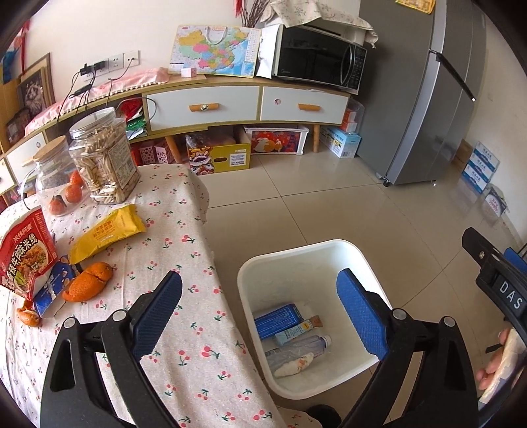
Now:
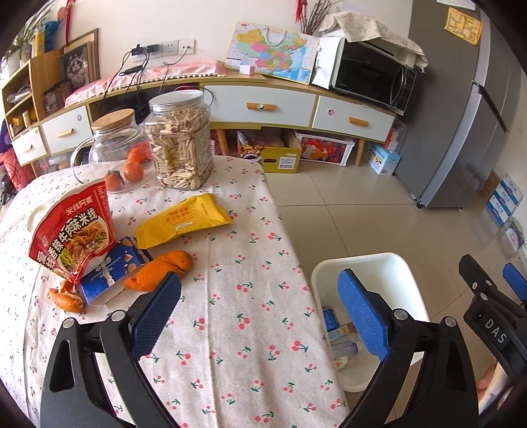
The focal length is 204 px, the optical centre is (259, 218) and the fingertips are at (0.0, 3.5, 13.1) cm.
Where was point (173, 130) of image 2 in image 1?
[89, 151]
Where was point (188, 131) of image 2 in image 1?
[101, 150]
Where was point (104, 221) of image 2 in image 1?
[43, 244]
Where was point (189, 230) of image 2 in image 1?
[107, 242]
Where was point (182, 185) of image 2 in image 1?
[109, 200]
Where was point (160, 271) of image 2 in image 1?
[85, 283]
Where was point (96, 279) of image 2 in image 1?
[44, 295]
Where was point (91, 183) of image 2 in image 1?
[30, 212]
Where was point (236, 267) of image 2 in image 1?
[148, 274]
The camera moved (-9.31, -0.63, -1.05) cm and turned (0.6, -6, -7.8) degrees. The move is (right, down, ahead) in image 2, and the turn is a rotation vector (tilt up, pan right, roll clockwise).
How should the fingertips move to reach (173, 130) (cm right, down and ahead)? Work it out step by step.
Match in image 1: (89, 151)
Lens distortion: too large to triangulate
Estimated depth: about 24.4 cm
Right of the camera: about -11.9 cm
Down from the camera: about -12.1 cm
Offset = (right, down, depth) - fingertips = (-11.9, -12.1, 24.4) - (0.0, 3.5, 13.1) = (-11.9, -15.6, 11.3) cm
Between the fingers? no
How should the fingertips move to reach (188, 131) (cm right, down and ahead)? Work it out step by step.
Match in image 1: (101, 150)
Lens distortion: too large to triangulate
Estimated depth: about 25.1 cm
Right of the camera: about -9.8 cm
Down from the camera: about -11.9 cm
Offset = (right, down, depth) - fingertips = (-9.8, -11.9, 25.1) - (0.0, 3.5, 13.1) = (-9.8, -15.4, 12.0) cm
Between the fingers? no
